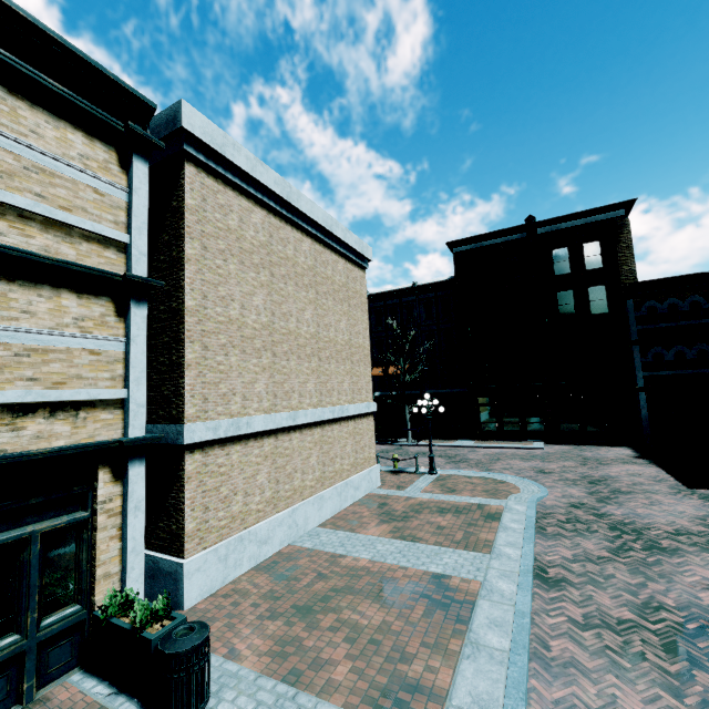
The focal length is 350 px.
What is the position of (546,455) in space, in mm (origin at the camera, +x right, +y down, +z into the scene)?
(10776, 5683, 19875)

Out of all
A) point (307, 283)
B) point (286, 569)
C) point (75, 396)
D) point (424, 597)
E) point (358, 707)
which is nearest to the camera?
point (358, 707)

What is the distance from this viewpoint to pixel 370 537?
9.67 metres

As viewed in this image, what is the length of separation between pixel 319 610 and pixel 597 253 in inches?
1035

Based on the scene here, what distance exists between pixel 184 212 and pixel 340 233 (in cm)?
682

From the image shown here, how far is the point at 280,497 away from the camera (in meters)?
9.63

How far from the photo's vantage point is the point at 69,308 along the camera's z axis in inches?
221

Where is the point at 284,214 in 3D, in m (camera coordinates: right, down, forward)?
(-2.15, -4.28, 10.84)

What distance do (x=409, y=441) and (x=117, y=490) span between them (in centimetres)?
2247

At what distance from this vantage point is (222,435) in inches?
313

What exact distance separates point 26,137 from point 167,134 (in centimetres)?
307

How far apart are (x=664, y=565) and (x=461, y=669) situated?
5967 millimetres

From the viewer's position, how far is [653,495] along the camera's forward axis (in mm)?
12367

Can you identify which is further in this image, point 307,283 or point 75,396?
point 307,283

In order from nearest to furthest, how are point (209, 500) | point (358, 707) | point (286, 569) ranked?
point (358, 707)
point (209, 500)
point (286, 569)

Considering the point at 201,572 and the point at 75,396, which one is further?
the point at 201,572

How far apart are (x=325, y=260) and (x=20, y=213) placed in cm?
869

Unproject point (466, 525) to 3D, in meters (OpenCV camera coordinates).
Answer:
(3.25, 4.95, 10.24)

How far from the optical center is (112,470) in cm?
596

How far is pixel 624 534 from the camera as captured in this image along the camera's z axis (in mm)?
9422

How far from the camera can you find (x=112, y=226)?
6324 mm

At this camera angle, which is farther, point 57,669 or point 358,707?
point 57,669

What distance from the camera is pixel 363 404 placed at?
14.3m
